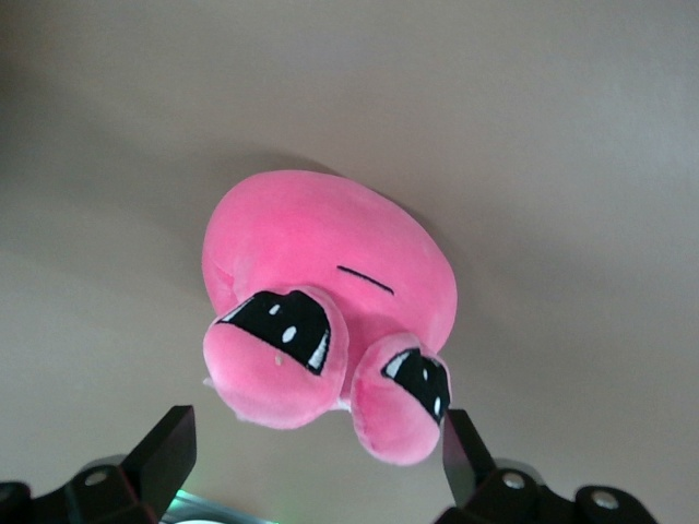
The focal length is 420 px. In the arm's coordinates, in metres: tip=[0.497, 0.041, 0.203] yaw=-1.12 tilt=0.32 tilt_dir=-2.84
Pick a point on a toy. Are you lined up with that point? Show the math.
Toy: pixel (328, 317)
Where the gripper would land: (326, 403)
Gap right in the image ≈ -0.001 m
Gap up in the image ≈ 0.023 m
Image right, in the arm's axes = (cos(yaw), sin(yaw)) = (cos(-1.12), sin(-1.12)) = (0.436, -0.900)
Image up, in the arm's axes = (-sin(yaw), cos(yaw)) = (0.900, 0.436)
Move = gap right × image right + gap up × image up = -0.001 × (0.436, -0.900) + 0.023 × (0.900, 0.436) = (0.020, 0.011) m
Target = tip + move = (0.497, 0.041) + (0.020, 0.011) = (0.517, 0.052) m
Distance to move = √(0.020² + 0.011²) = 0.023 m
Lined up (within 0.02 m)? 0.023 ≥ 0.02, so no
